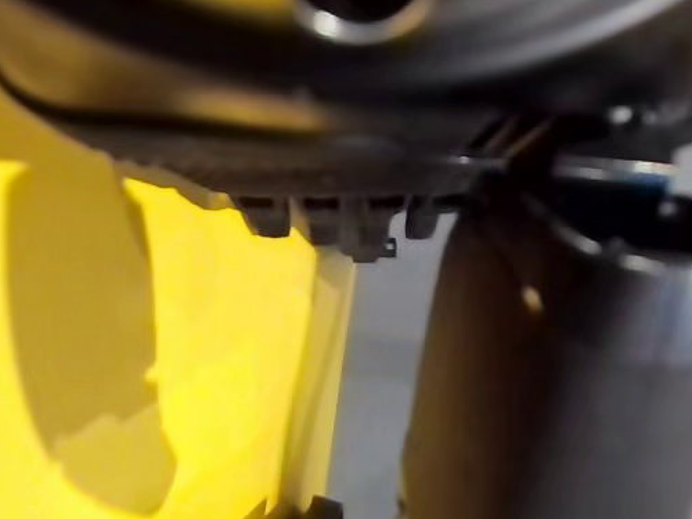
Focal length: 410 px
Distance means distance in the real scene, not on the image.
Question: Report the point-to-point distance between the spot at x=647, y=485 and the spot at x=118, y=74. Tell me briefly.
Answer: Looks like 7.2 cm.

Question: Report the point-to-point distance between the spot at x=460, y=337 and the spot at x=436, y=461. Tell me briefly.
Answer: Looks like 2.2 cm.

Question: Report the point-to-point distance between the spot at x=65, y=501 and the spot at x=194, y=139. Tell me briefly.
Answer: Looks like 11.0 cm.

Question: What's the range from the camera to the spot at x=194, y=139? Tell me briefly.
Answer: Depth: 5.1 cm.

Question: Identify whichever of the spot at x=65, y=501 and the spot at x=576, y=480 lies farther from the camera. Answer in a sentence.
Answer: It's the spot at x=65, y=501.

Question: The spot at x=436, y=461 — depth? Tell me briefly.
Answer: About 6.4 cm.

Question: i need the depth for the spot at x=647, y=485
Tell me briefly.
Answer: 4.4 cm.

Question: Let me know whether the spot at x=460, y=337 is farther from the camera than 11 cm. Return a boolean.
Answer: false

